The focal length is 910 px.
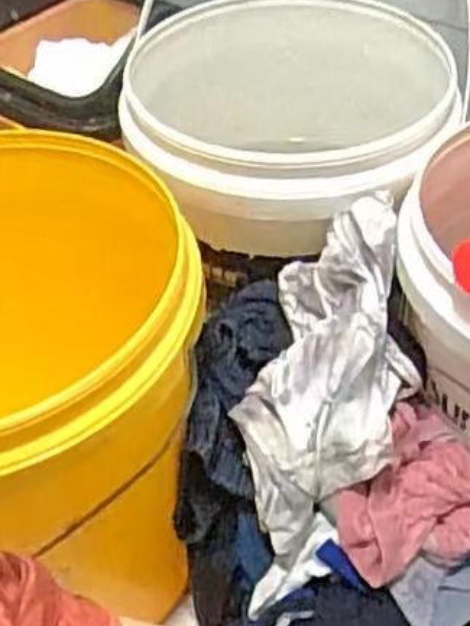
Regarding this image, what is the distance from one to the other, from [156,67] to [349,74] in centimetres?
19.2

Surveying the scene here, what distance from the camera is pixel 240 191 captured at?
2.358 ft

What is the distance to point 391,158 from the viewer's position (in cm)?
70.5

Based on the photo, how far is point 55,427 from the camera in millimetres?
534

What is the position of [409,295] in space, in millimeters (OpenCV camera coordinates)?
(132, -13, 686)

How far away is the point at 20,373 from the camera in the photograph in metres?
0.839

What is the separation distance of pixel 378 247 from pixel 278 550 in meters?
0.231

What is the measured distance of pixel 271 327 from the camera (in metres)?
0.732

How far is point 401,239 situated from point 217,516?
0.843ft

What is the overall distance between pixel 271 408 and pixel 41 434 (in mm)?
188

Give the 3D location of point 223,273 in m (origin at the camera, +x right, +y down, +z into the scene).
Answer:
(-0.010, -0.035, 0.806)

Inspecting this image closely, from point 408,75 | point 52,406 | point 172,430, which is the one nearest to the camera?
point 52,406

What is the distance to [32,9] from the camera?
103.2cm

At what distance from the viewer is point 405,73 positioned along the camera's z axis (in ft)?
2.913

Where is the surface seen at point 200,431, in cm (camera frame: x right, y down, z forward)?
(-2.5, 8.7, 67.8)

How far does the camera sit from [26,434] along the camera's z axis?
52.7 centimetres

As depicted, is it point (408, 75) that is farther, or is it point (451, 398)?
point (408, 75)

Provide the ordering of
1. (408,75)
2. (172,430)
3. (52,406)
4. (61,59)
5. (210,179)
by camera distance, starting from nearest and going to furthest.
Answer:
1. (52,406)
2. (172,430)
3. (210,179)
4. (408,75)
5. (61,59)

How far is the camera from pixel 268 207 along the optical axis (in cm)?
72.1

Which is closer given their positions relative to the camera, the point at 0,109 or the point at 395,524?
the point at 395,524

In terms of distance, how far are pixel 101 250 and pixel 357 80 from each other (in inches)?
13.02

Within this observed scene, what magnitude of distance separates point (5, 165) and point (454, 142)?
36.7cm

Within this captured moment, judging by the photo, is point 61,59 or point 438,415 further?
point 61,59
